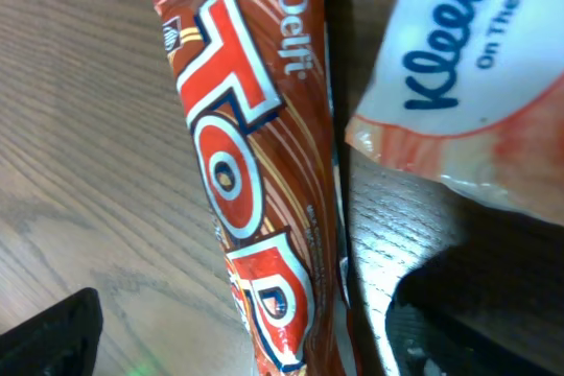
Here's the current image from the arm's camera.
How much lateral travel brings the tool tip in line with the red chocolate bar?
right by 0.003 metres
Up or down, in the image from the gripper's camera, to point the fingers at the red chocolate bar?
up
